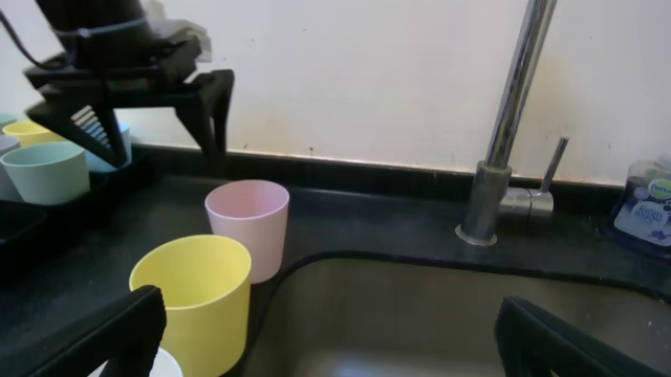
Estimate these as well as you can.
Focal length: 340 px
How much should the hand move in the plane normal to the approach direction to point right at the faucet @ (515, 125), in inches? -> 7.0 to the right, 1.2 down
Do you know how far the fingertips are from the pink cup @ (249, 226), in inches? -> 7.9
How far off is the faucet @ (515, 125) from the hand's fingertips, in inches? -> 12.6
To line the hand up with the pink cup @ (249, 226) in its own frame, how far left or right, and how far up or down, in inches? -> 2.9 to the left, 3.5 down
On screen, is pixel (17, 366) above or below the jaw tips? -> below
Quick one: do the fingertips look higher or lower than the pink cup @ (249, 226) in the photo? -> lower
